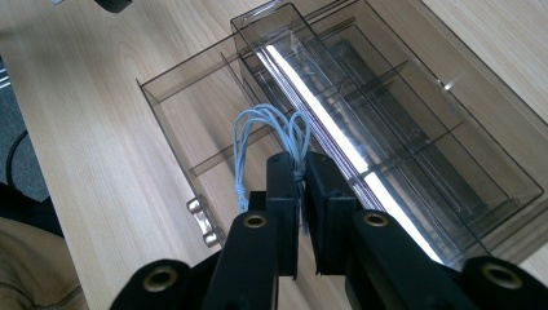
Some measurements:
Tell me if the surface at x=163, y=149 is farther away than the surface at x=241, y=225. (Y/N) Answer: Y
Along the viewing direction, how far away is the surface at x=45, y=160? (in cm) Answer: 29.1
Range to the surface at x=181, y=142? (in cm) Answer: 29.3
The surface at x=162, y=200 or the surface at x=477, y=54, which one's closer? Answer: surface at x=162, y=200
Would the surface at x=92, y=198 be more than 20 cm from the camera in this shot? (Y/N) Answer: Y
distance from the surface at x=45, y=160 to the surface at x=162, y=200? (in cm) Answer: 13.6
